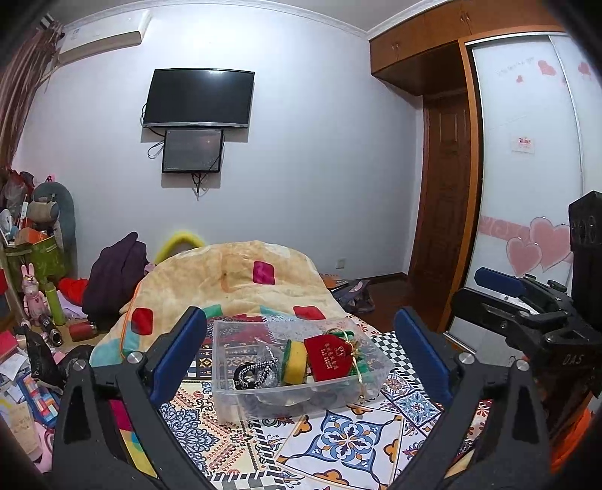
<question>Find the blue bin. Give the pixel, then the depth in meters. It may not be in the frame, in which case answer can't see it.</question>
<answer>can't see it</answer>
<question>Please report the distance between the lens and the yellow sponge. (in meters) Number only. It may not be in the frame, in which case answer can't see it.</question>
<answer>0.28</answer>
